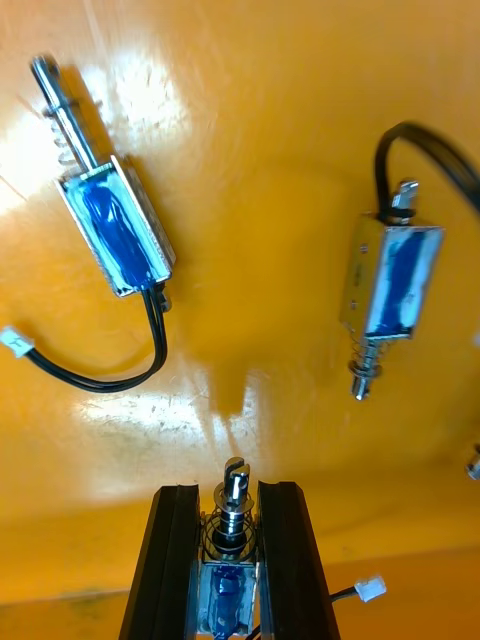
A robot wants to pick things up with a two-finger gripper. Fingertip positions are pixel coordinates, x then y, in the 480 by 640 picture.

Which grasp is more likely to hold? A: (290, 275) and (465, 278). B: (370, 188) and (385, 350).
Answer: A

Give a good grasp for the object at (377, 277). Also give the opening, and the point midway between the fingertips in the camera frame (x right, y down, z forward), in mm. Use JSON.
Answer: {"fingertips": [[303, 290], [446, 294]], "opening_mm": 40, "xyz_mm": [40, -5, 108]}

